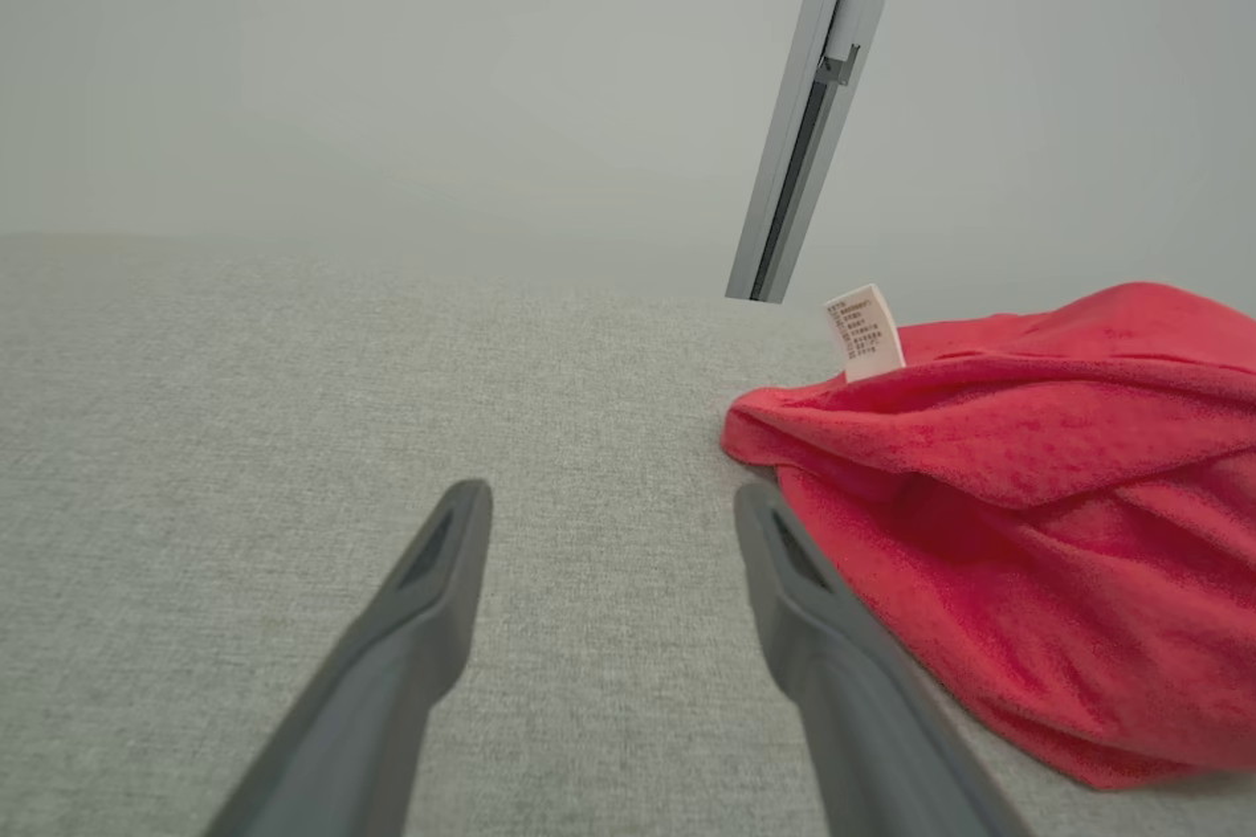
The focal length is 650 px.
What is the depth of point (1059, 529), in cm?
17.2
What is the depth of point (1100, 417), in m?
0.164
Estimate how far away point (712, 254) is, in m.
0.695
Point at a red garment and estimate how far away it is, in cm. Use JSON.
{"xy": [1075, 492], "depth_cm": 16.9}
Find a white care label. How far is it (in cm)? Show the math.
Position in the image: (863, 319)
Edges: (853, 292), (877, 373)
Apparent span = √((877 - 853)² + (373 - 292)²) = 84 px
Physical span ≈ 2.9 cm
Depth = focal length · physical span / apparent span = 650 · 2.9 / 84 = 22.4 cm
